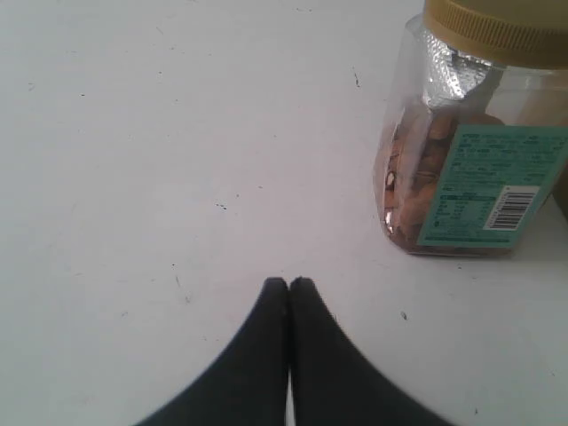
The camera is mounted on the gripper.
[request] Can you tell how far the point at (240, 39) is from the camera? A rough figure will do.
[reply] Close to 53 cm.
[request] Along the viewing direction, how far away is the point at (225, 358)? A rough figure will do.
[reply] The camera is 8 cm from the point at (225, 358).
[request] As seen in the photo, which lies farther from the camera: the point at (172, 414) or the point at (536, 357)?
[reply] That would be the point at (536, 357).
[request] At what distance from the camera does the point at (44, 265) appear? A rough figure will do.
[reply] It's roughly 27 cm from the lens.
[request] Tell me the distance from the viewpoint to the point at (526, 296). A rough figure will do.
[reply] About 27 cm from the camera.
[request] How far back from the lens is the point at (109, 185)? A rough figure will do.
[reply] Somewhere near 33 cm.
[request] how far apart the point at (536, 357) and the point at (109, 185)
A rough figure will do.
[reply] Approximately 30 cm.
